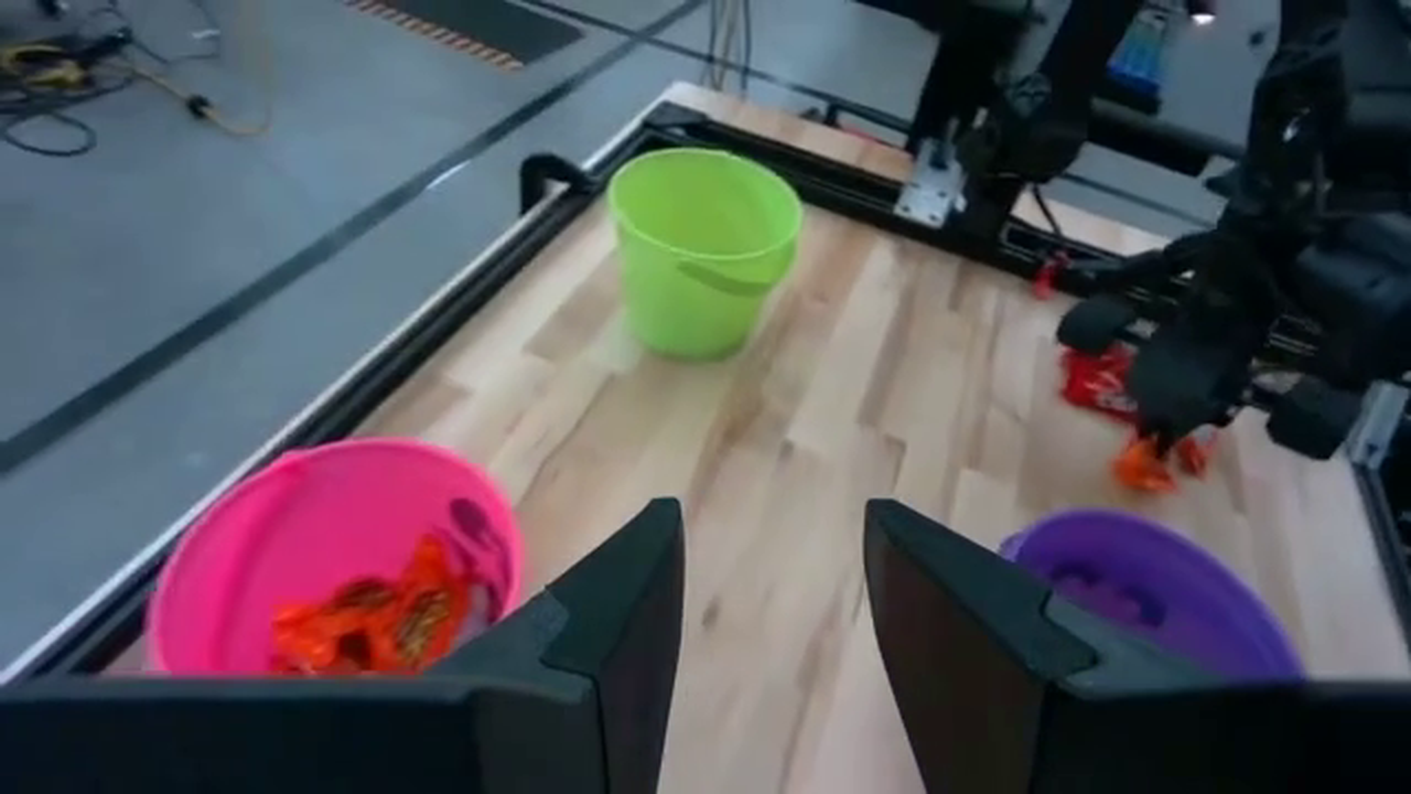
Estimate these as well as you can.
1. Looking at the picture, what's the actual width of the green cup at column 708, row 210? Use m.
about 0.127 m
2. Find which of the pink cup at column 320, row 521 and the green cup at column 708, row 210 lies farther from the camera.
the green cup
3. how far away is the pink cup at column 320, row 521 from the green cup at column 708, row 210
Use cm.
about 38.6 cm
